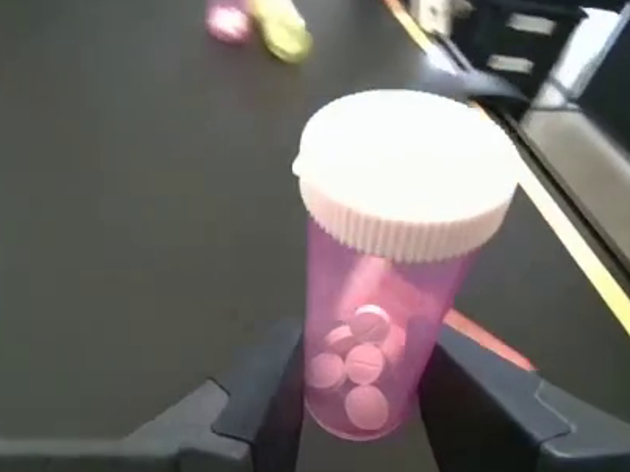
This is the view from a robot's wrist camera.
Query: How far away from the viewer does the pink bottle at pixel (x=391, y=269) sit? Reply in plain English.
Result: Depth: 64 millimetres.
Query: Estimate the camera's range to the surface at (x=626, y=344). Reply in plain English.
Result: That's 216 millimetres.
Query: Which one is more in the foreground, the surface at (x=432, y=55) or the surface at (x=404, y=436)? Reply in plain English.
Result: It's the surface at (x=404, y=436).
